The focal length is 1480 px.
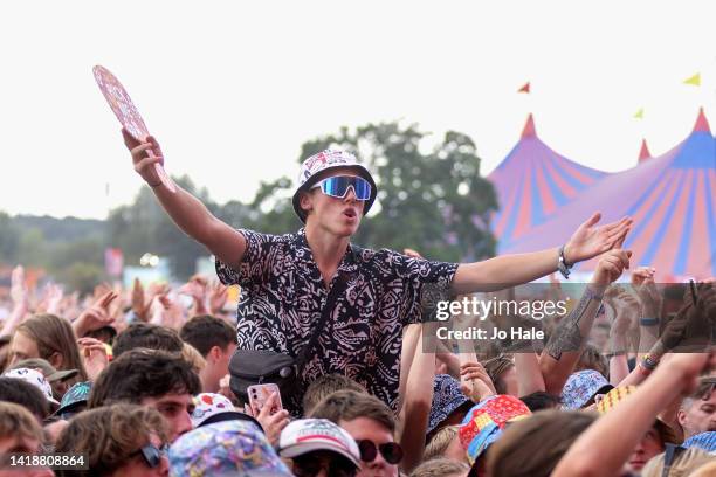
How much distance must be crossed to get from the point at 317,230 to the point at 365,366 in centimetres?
56

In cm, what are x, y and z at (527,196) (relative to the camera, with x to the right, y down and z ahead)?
(250, -61, 2189)

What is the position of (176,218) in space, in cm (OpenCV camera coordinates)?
(-66, -7, 541)

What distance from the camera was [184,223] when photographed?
17.7 ft

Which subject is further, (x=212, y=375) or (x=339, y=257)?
(x=212, y=375)

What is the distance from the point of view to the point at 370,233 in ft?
169

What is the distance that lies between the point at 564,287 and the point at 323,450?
1.89 metres

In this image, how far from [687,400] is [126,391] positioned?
2.56m

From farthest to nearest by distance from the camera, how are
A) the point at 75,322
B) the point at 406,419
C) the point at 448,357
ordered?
the point at 75,322 → the point at 448,357 → the point at 406,419

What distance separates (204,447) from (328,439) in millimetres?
664

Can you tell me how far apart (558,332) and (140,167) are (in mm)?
1769

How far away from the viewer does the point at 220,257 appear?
18.4 ft

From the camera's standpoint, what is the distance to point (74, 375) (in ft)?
22.0

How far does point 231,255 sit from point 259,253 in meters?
0.13

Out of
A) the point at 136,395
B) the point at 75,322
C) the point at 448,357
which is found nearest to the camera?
the point at 136,395

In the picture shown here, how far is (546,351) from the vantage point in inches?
236

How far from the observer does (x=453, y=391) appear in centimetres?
641

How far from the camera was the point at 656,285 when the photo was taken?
566 centimetres

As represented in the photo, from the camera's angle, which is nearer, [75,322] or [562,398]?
[562,398]

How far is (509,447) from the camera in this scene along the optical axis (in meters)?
3.36

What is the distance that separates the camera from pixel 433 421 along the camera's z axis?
6.33m

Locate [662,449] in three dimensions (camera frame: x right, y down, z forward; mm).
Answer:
(1107, 767, 5383)
